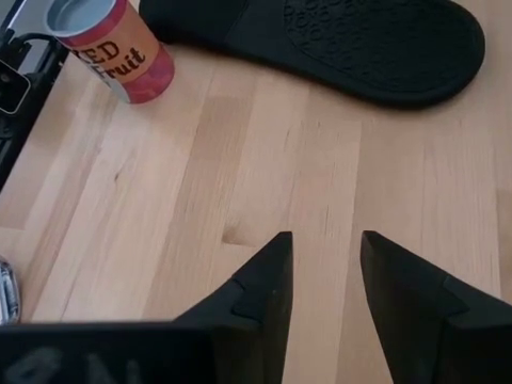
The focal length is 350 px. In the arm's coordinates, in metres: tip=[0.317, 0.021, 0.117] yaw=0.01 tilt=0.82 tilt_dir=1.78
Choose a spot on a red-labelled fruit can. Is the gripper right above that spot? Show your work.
Red-labelled fruit can: pixel (108, 45)
Spot straight below the gripper: (355, 304)
Gap right in the picture ≈ -0.173 m
Gap up in the picture ≈ 0.188 m
Picture right, in the arm's axes = (cos(yaw), sin(yaw)) = (cos(0.01), sin(0.01)) = (1.000, 0.010)
Picture up, in the arm's axes = (-sin(yaw), cos(yaw)) = (-0.010, 1.000)
Move = gap right · picture right + gap up · picture up = -0.173 · (1.000, 0.010) + 0.188 · (-0.010, 1.000) = (-0.175, 0.186) m
Goal = tip + move = (0.317, 0.021) + (-0.175, 0.186) = (0.142, 0.207) m
Distance to move = √((-0.175)² + 0.186²) = 0.255 m
Lined up (within 0.02 m)? 0.255 ≥ 0.02, so no
